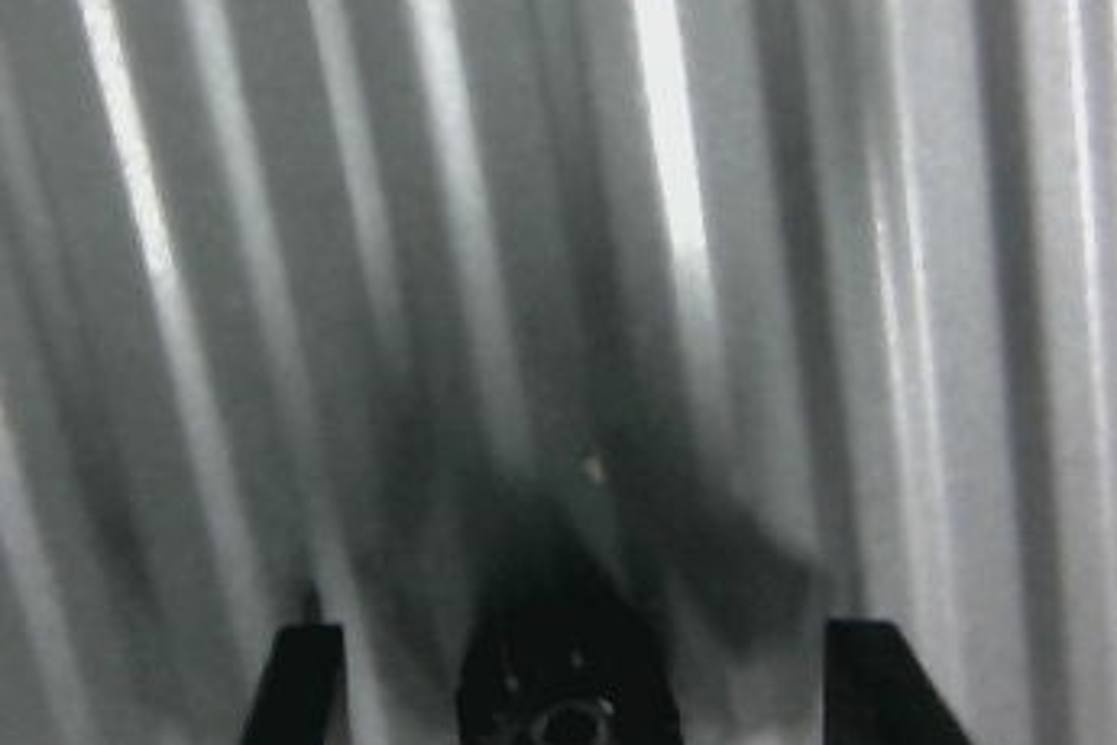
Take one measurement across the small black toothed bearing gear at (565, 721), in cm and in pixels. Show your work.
Actual span ≈ 2.1 cm
Edge pixels: (460, 739), (674, 703)
Span in pixels = sqrt((674 - 460)^2 + (739 - 703)^2) = 217 px
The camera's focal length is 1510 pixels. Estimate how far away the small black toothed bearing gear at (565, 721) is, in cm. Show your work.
Distance from the camera = focal length * actual span / span in pixels = 1510 * 2.1 / 217 = 14.6 cm
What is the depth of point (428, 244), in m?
0.144
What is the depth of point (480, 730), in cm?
14.8
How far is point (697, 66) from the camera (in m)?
0.140
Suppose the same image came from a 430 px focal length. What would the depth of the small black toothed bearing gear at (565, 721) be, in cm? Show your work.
Distance from the camera = focal length * actual span / span in pixels = 430 * 2.1 / 217 = 4.2 cm
